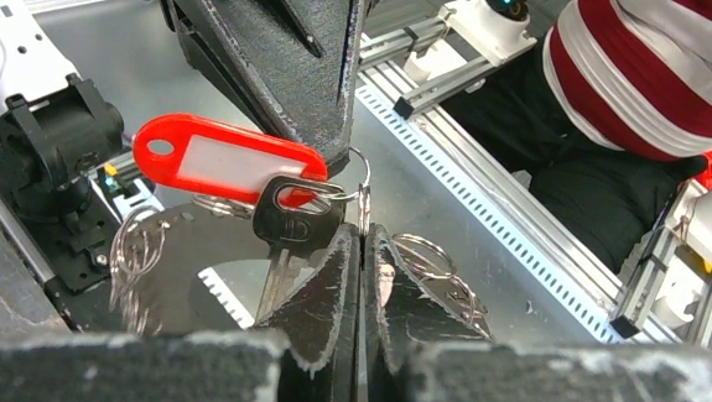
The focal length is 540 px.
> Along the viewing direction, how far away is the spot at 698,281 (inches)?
The distance between the lens and the spot at 698,281 is 32.7 in.
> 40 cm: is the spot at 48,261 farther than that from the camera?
yes
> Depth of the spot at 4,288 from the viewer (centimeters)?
Relative to the camera, the spot at 4,288 sits at a depth of 46.8 cm.
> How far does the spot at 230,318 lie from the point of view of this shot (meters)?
From the lens, the spot at 230,318 is about 0.525 m away.
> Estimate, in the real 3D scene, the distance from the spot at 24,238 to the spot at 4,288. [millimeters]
The real-world distance between the spot at 24,238 and the spot at 4,288 is approximately 50 mm.
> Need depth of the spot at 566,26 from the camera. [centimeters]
Along the camera's viewing axis, the spot at 566,26 is 91.6 cm out.
